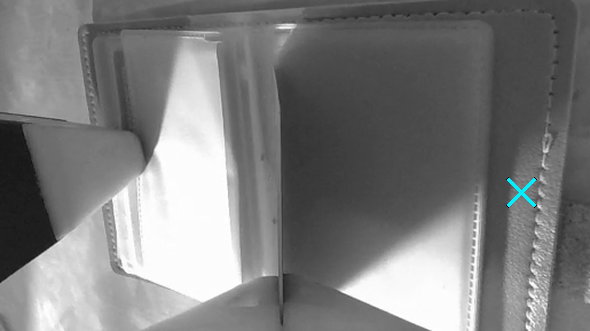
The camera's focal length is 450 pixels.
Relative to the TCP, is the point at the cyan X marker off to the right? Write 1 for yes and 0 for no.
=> 1
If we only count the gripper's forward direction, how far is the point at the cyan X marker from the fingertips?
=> roughly 0.009 meters
